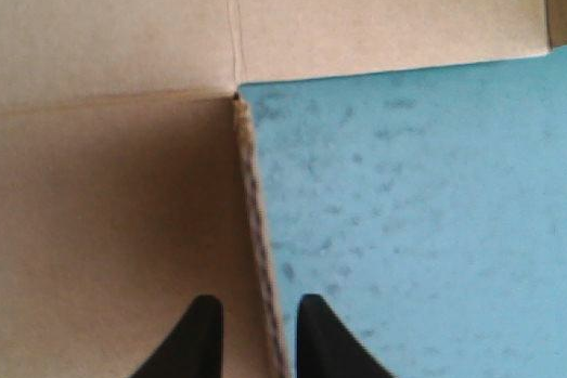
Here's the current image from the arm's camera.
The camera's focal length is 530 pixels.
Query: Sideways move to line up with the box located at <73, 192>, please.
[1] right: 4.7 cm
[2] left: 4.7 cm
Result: 2
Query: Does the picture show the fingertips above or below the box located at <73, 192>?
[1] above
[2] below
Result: 2
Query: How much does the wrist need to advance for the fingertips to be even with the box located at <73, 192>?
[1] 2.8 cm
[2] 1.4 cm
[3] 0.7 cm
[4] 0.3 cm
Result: 1
